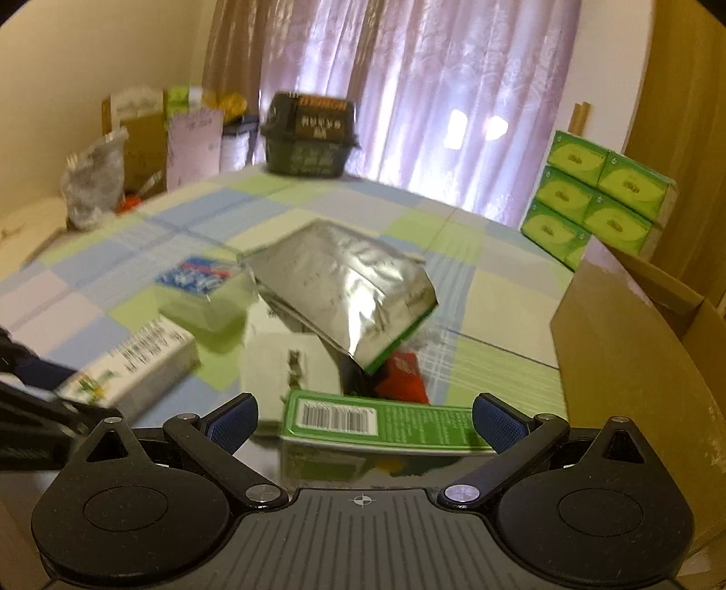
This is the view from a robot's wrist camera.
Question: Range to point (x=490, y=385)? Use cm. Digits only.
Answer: 27.8

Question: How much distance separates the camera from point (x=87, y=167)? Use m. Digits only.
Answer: 0.771

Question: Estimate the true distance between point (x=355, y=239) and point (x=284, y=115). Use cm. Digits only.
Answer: 47.7

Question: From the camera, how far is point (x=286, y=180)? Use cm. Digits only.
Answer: 62.4

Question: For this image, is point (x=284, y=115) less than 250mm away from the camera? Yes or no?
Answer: No.

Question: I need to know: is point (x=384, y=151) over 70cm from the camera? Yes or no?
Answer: Yes.

